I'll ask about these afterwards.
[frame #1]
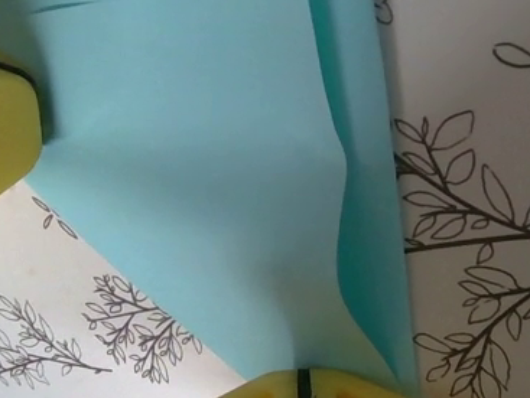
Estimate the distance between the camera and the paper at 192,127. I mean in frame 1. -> The paper at 192,127 is at a depth of 8.5 centimeters.
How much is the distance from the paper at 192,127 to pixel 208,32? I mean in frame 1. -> Measured point to point, the paper at 192,127 and pixel 208,32 are 1.4 centimeters apart.
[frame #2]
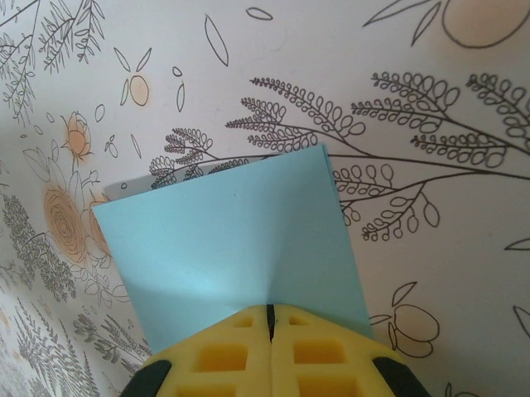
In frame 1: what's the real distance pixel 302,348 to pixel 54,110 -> The estimated distance from pixel 54,110 to pixel 302,348 is 5.7 centimeters.
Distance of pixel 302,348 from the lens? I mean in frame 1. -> Seen from the camera, pixel 302,348 lies at a depth of 9.1 centimeters.
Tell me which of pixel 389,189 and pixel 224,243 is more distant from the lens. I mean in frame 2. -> Of pixel 389,189 and pixel 224,243, the one with the larger depth is pixel 224,243.
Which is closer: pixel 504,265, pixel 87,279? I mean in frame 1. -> Between pixel 504,265 and pixel 87,279, the one that comes first in depth is pixel 504,265.
